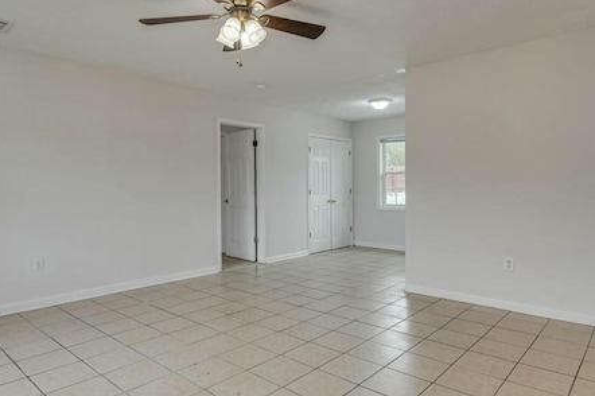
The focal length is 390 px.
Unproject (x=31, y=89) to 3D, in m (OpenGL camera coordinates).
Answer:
(-2.56, 1.05, -3.74)

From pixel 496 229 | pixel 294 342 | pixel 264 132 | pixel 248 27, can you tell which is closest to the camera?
pixel 248 27

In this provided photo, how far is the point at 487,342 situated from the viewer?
9.95 feet

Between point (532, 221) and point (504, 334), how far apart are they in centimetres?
107

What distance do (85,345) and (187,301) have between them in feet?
3.99

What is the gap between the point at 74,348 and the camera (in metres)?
2.97

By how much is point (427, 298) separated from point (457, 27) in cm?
264

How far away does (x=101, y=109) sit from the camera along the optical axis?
423 centimetres

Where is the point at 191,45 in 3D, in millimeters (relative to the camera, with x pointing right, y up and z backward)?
(-949, 1377, -3461)

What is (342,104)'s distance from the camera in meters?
6.00

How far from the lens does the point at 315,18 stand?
293 cm

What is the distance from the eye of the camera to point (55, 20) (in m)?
2.98

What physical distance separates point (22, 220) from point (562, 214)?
4.91 meters

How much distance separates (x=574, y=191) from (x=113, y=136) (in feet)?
14.9

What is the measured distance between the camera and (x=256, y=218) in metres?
6.11

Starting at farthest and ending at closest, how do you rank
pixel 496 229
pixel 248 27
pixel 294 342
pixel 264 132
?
pixel 264 132
pixel 496 229
pixel 294 342
pixel 248 27

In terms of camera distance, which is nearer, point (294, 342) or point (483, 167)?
point (294, 342)

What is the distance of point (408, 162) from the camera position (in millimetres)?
4336

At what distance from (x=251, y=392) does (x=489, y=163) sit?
9.72 feet

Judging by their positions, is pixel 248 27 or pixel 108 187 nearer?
pixel 248 27

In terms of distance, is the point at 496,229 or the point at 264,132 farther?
the point at 264,132

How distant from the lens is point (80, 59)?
3.93 meters

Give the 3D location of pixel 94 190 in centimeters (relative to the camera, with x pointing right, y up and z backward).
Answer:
(-217, 9, -422)
